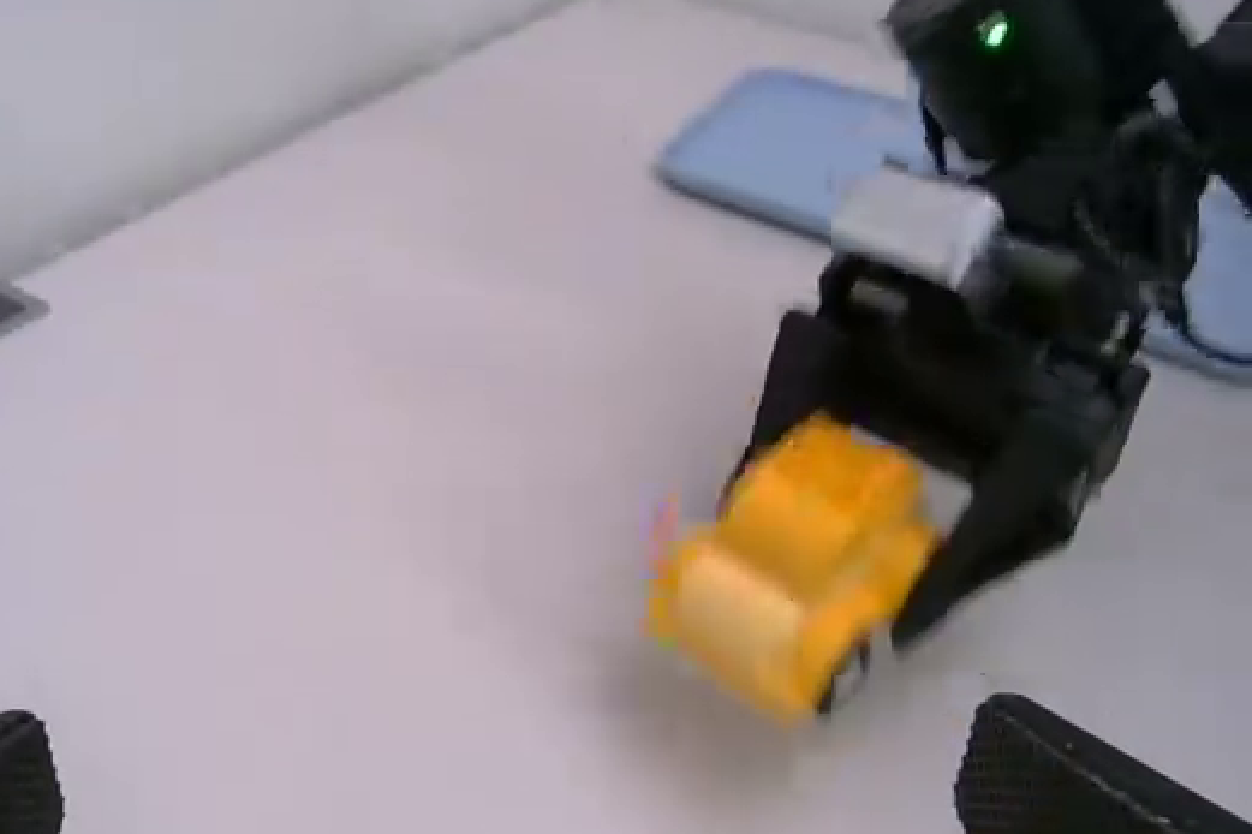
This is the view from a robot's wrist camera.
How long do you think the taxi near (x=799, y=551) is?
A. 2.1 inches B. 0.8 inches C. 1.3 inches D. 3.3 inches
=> D.
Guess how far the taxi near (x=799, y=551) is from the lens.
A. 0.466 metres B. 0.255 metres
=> B.
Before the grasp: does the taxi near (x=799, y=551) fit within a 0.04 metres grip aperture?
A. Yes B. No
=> B.
